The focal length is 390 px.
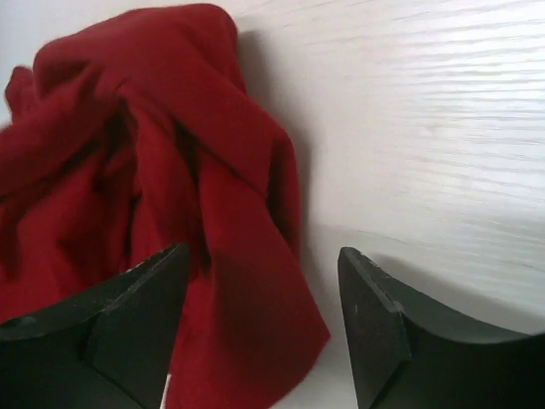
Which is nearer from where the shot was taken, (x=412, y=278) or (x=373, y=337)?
(x=373, y=337)

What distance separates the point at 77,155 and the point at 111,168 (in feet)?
0.06

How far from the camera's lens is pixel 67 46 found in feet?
0.58

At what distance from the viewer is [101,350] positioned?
8.0 cm

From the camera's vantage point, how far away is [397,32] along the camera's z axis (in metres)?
0.15

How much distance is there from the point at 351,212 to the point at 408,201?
0.03 m

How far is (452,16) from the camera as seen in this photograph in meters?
0.14

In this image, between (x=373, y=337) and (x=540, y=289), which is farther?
(x=540, y=289)

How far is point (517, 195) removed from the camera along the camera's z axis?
125 mm

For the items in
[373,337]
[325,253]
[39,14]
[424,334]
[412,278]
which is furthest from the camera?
[39,14]

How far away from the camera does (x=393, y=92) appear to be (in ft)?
0.50

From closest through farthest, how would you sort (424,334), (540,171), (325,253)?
1. (424,334)
2. (540,171)
3. (325,253)

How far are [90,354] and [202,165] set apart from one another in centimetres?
10.4

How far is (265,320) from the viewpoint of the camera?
159 millimetres

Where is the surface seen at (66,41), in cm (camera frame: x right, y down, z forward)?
(-9.4, -7.5, 17.9)

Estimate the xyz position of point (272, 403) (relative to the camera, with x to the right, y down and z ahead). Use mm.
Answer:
(0, 84, 162)

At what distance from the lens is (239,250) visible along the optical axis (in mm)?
157

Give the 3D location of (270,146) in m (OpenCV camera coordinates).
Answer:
(-0.001, -0.024, 0.163)

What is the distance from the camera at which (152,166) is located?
166 mm

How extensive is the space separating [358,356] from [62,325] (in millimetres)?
82

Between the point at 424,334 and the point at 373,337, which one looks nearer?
the point at 424,334

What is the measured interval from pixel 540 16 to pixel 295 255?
12.4 centimetres

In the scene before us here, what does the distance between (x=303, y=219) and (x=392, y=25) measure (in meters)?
0.09
